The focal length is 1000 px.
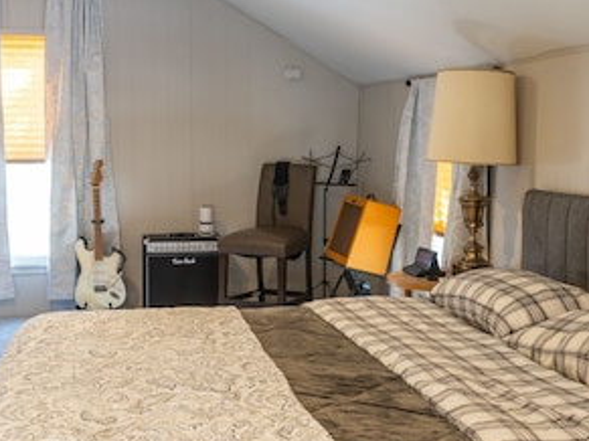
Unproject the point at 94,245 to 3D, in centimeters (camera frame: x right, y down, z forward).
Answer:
(-126, 16, 634)

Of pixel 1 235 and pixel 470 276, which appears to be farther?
pixel 1 235

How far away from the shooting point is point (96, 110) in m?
6.42

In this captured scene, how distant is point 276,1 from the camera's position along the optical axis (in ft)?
19.0

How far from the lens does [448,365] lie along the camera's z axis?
269cm

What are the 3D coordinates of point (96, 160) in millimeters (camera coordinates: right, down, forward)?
(-1262, -377, 6431)

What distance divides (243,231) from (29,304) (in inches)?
61.5

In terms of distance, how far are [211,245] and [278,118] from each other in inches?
40.9

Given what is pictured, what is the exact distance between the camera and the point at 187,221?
21.9 ft

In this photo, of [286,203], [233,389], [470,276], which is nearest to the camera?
[233,389]

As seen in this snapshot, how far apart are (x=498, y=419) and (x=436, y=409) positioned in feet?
0.63

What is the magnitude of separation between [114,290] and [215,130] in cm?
126

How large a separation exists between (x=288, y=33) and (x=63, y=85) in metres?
1.46

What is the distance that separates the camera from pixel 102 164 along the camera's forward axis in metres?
6.43

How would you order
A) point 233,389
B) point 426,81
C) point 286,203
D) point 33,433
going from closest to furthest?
point 33,433
point 233,389
point 426,81
point 286,203

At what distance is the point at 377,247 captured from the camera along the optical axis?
214 inches

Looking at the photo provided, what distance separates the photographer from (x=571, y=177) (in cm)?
373

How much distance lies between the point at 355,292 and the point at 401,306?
8.50ft

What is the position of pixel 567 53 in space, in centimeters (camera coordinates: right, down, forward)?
(101, -62, 374)

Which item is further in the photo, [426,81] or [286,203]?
[286,203]

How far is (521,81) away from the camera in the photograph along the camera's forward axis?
4.12 metres

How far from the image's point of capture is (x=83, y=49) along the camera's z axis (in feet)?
21.0

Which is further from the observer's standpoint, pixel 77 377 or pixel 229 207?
pixel 229 207
